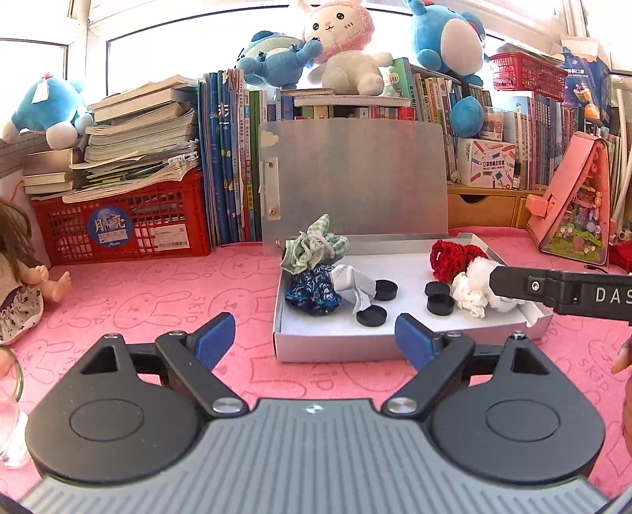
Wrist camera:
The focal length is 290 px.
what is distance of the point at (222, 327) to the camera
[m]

0.120

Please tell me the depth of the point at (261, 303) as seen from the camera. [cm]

33.8

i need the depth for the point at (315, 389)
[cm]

22.3

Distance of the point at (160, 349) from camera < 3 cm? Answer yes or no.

no

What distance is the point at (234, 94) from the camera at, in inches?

15.4

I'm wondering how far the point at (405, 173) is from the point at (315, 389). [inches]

14.5

